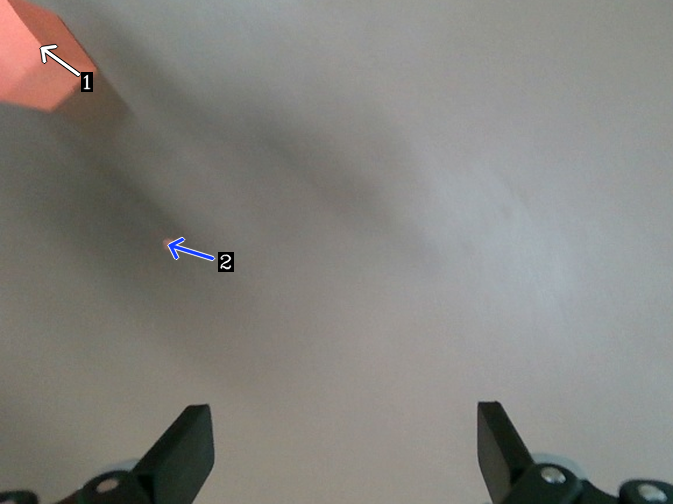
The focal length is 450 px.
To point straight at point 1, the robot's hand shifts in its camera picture up.
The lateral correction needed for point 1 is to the left.
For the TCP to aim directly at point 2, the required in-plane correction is 182 mm to the left and 30 mm up.
